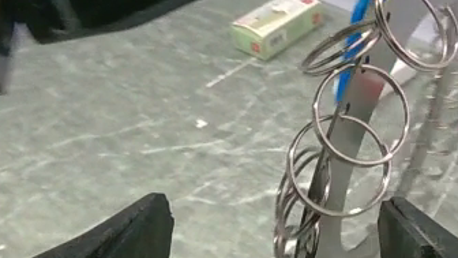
Longest side of the green-white box — how long (metres)?
=> 0.120 m
Looking at this photo, what's the depth of the green-white box (metres)?
=> 0.639 m
